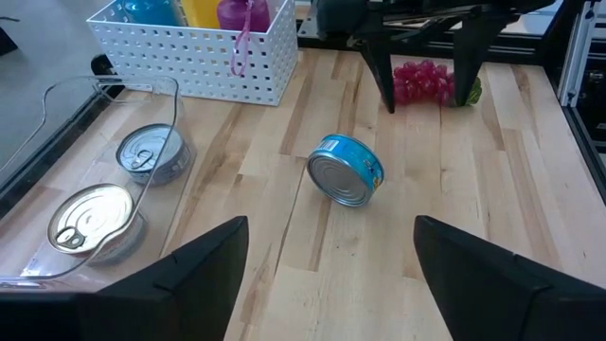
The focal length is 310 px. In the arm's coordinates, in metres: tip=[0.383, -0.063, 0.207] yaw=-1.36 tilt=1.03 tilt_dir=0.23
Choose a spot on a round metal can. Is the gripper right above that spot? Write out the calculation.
Round metal can: pixel (346, 171)
Going straight down, the gripper lands: below the picture
Error right in the picture: about 0.026 m
Error up in the picture: about 0.149 m
Picture right, in the arm's axes = (cos(yaw), sin(yaw)) = (cos(-1.36), sin(-1.36)) = (0.209, -0.978)
Picture up, in the arm's axes = (-sin(yaw), cos(yaw)) = (0.978, 0.209)
Move = error right * picture right + error up * picture up = 0.026 * (0.209, -0.978) + 0.149 * (0.978, 0.209) = (0.151, 0.006) m
Goal = tip + move = (0.383, -0.063) + (0.151, 0.006) = (0.534, -0.057) m
Length of the move = sqrt(0.151^2 + 0.006^2) = 0.151 m
Lined up (within 0.02 m)? 0.151 >= 0.02, so no
